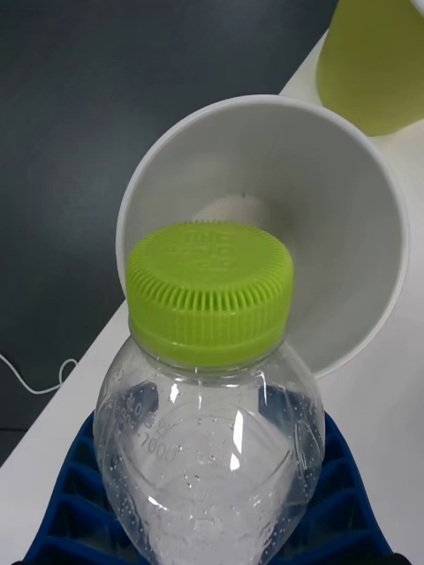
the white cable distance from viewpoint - 124.1 centimeters
